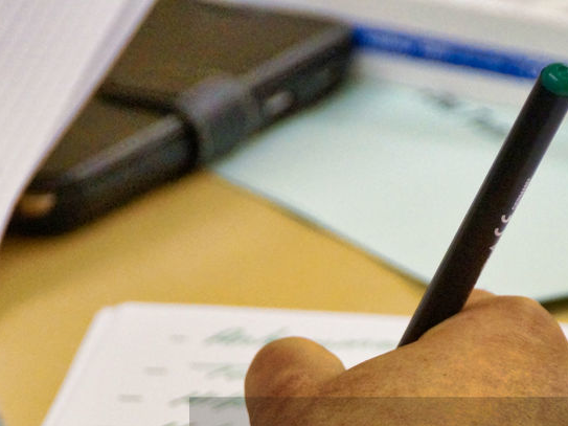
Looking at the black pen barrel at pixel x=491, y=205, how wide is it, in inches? 0.4 in
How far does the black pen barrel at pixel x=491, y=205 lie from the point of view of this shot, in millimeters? 499 mm
